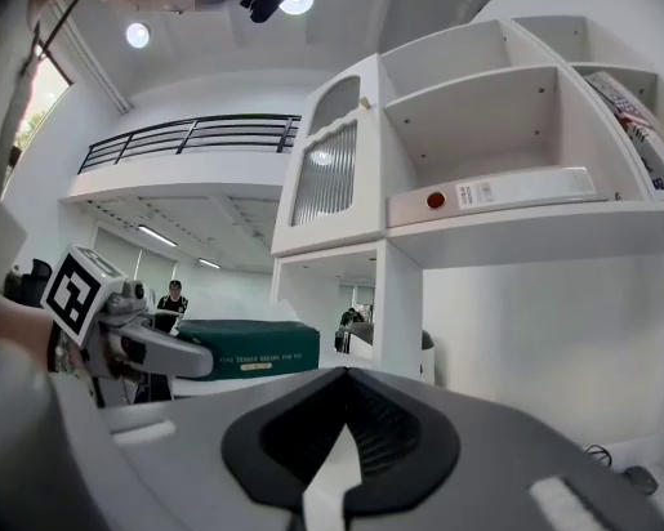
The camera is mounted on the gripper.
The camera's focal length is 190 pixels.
Input: farther from camera: the pack located at (252, 344) or point (224, 275)?
Output: point (224, 275)
Input: Could you estimate how far point (204, 334) is from the camera?
Output: approximately 15.3 cm
Input: does point (262, 173) exceed 90 cm in distance from the camera
Output: yes
Input: Could you tell me how far apart the pack located at (252, 344) and point (224, 275) really are?
Output: approximately 664.7 cm
Input: Distance of point (204, 334) relative to point (406, 230)?
Output: approximately 27.9 cm
Input: How much distance lies between point (503, 254) and point (262, 173), point to point?
Output: approximately 227.2 cm
Input: Find the distance between point (400, 318) and point (230, 215).
Output: approximately 328.5 cm
